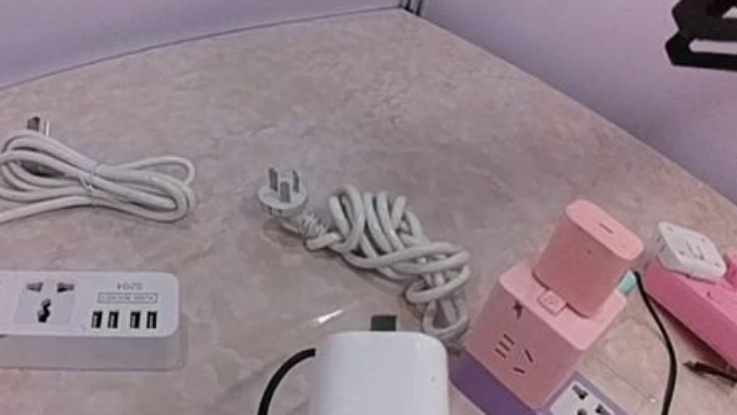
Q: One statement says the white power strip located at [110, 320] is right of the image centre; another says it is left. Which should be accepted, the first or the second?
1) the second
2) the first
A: 1)
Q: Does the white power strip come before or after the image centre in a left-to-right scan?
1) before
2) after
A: 1)
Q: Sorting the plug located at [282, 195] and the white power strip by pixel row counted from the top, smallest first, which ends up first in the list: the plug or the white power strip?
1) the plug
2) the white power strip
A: 1)
